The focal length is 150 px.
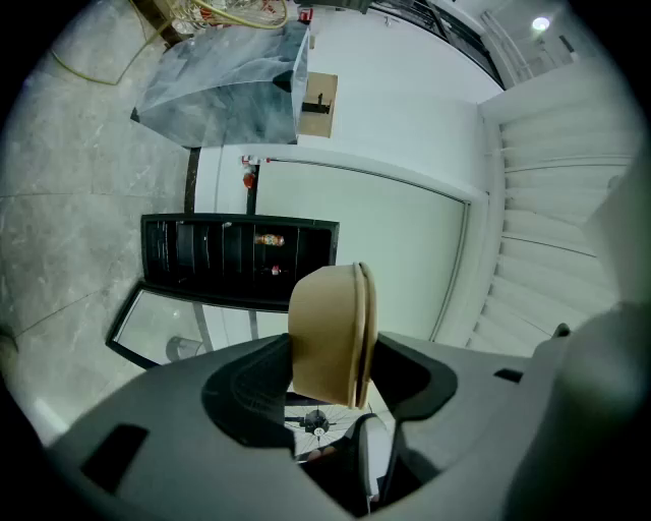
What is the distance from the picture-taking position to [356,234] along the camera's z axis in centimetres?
136.8

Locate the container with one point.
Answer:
[331, 337]

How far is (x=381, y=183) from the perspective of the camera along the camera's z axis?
51.13 inches

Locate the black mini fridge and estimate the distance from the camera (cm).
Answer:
(239, 259), 92.7 cm

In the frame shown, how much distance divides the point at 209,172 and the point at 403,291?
2101 mm

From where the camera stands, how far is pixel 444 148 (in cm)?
107.0

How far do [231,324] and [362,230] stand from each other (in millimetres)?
1487

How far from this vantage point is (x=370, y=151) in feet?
3.321

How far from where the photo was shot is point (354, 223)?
1.344m

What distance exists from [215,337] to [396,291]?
6.203 ft

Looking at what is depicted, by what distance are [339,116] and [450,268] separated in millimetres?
1996

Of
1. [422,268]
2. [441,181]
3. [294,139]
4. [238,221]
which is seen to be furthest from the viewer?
[422,268]

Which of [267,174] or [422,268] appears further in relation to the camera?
[422,268]

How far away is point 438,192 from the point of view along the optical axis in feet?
4.543

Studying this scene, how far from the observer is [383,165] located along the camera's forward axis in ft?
3.590

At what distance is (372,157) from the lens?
1.024 metres

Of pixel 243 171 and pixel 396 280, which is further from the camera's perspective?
pixel 396 280

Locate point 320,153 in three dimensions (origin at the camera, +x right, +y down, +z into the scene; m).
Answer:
(-0.054, -0.797, 1.016)

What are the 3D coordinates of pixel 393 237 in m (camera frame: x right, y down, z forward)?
(0.632, -0.213, 1.422)
